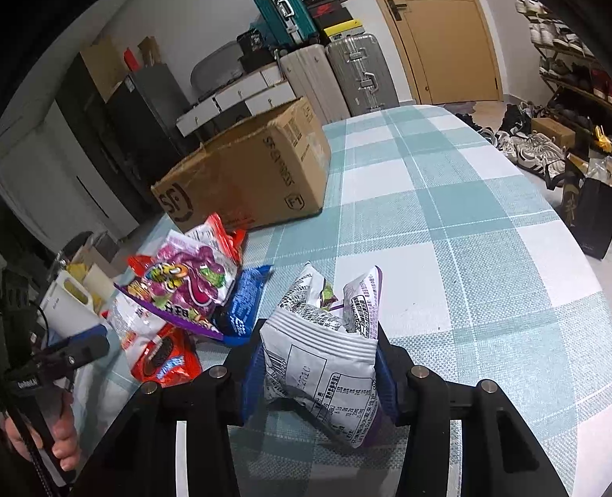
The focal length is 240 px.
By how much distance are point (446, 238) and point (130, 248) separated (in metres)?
2.88

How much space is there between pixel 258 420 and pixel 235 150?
0.689ft

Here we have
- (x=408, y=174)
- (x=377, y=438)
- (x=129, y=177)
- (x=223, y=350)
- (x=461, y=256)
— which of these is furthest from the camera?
(x=129, y=177)

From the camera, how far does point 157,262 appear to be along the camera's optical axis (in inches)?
6.06

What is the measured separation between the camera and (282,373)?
92mm

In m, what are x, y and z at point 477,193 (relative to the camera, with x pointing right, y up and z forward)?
(0.148, 0.051, 0.169)

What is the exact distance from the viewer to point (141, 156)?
1.78 meters

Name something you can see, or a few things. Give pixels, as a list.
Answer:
- wooden door (444, 45)

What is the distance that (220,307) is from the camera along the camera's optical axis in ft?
0.52

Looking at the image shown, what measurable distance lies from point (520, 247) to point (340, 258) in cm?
13.7

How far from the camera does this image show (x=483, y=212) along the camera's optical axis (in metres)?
0.15

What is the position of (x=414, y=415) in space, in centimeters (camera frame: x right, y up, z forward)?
(3.3, -5.1, 5.6)

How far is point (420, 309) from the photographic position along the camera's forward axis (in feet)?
0.41

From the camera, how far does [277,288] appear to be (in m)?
0.19

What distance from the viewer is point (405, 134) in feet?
1.00

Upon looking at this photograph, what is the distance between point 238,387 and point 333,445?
0.07 m

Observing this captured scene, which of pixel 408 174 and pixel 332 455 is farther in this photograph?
pixel 408 174

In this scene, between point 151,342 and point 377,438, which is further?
point 151,342
